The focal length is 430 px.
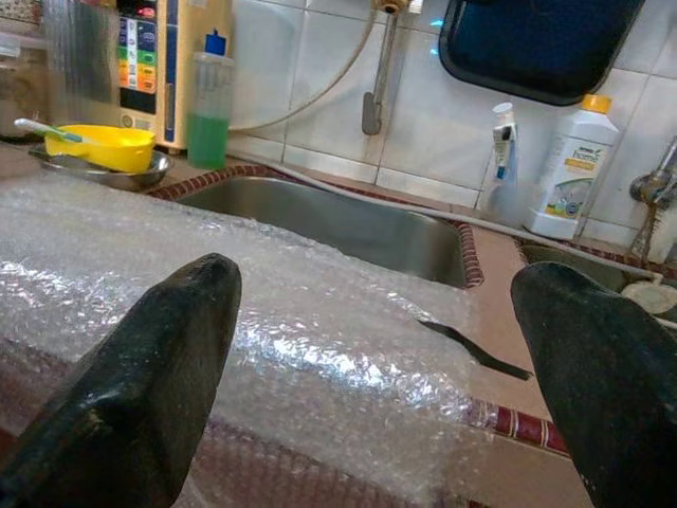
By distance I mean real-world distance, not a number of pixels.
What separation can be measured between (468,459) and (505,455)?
0.079 ft

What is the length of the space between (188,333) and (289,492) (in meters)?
0.273

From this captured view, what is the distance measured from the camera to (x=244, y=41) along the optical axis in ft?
2.572

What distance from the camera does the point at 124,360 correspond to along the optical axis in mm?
60

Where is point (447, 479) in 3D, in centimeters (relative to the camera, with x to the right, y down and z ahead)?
(6.9, 14.3, 26.2)

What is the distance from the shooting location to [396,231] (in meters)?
0.738

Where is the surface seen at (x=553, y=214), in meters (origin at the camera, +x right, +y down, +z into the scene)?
(0.351, -0.056, 0.683)

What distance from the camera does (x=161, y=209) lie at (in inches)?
17.12

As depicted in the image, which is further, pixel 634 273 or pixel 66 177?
pixel 634 273

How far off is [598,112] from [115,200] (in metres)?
0.676

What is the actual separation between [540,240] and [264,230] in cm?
45.3

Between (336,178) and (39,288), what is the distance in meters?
0.563

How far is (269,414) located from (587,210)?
690mm

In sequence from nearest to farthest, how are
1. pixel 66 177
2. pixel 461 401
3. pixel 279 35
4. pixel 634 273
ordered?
pixel 461 401 < pixel 66 177 < pixel 634 273 < pixel 279 35

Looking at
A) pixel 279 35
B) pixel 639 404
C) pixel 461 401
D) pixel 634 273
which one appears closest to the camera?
pixel 639 404

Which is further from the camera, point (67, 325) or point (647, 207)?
point (647, 207)

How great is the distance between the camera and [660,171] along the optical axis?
0.670 m

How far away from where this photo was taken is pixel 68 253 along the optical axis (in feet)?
1.078

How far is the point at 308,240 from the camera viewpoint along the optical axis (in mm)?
419

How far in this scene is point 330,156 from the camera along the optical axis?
2.673 feet

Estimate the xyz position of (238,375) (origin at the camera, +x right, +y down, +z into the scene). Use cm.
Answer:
(-6.5, 8.4, 28.3)

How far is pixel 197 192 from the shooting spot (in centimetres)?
62.3

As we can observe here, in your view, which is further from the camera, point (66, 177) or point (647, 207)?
point (647, 207)
